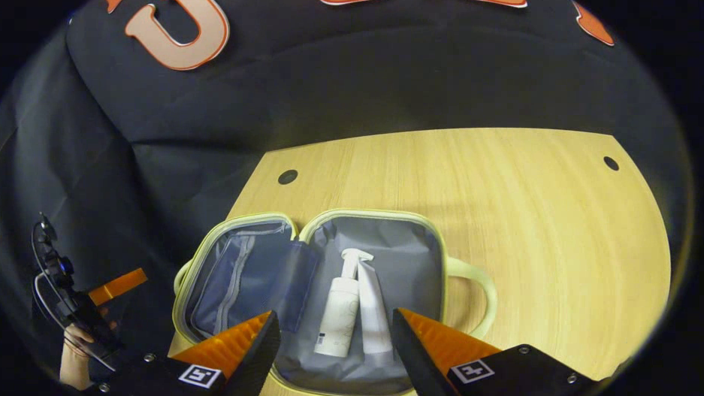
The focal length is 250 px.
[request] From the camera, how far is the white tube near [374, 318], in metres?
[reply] about 0.267 metres
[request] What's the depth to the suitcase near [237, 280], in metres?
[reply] about 0.367 metres
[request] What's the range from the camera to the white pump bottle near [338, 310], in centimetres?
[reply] about 28.1 centimetres
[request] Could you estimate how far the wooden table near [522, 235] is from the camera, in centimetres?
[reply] about 33.3 centimetres
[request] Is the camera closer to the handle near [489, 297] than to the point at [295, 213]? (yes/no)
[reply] yes
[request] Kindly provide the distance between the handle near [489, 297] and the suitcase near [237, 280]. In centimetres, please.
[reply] about 39.6 centimetres
